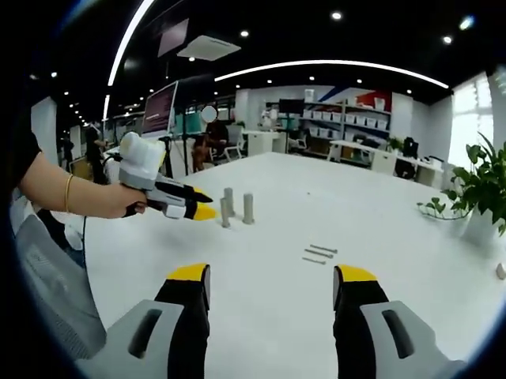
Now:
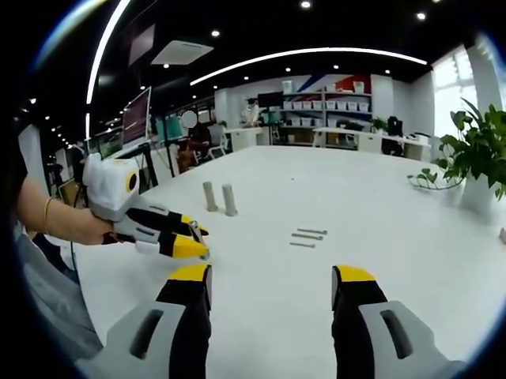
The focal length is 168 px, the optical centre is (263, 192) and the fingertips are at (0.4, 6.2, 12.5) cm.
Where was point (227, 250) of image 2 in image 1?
[242, 257]
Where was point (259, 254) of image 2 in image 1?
[272, 265]
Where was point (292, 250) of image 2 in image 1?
[303, 265]
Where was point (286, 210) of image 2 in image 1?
[300, 225]
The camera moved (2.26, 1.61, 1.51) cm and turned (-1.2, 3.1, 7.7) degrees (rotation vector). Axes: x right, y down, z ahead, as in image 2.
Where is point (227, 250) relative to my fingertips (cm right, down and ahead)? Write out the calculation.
Match in image 1: (242, 257)
Lens distortion: too large to triangulate
Estimated depth ≈ 24.7 cm
Right of the camera ≈ -5.7 cm
Down from the camera ≈ 9.1 cm
Offset = (right, down, depth) − fingertips = (-5.7, 9.1, 24.7) − (0.4, 6.2, 12.5) = (-6.1, 2.9, 12.2) cm
Between the fingers? no
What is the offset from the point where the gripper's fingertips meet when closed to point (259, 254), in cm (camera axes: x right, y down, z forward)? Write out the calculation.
Match in image 1: (272, 265)
Lens distortion: too large to triangulate
Estimated depth ≈ 23.7 cm
Right of the camera ≈ -0.6 cm
Down from the camera ≈ 9.2 cm
Offset = (right, down, depth) − fingertips = (-0.6, 9.2, 23.7) − (0.4, 6.2, 12.5) = (-1.0, 3.0, 11.2) cm
Between the fingers? no
